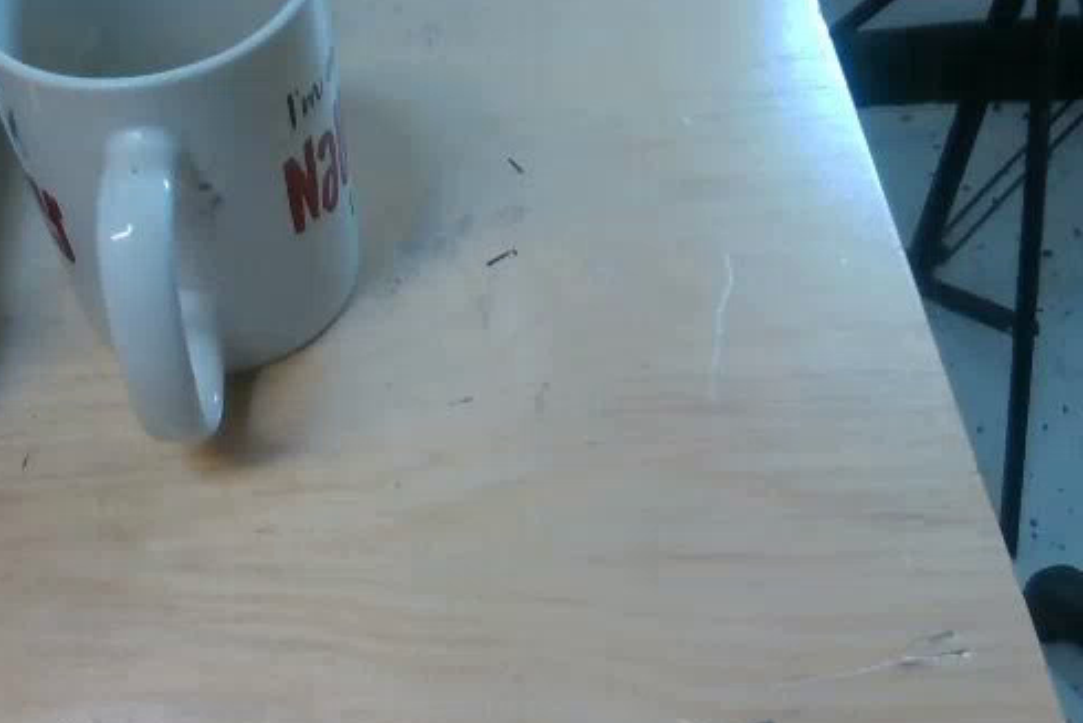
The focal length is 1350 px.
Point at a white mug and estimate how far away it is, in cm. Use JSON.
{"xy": [171, 120], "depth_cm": 29.1}
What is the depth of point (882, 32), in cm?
152.3
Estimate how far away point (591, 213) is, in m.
0.391
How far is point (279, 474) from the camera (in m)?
0.348
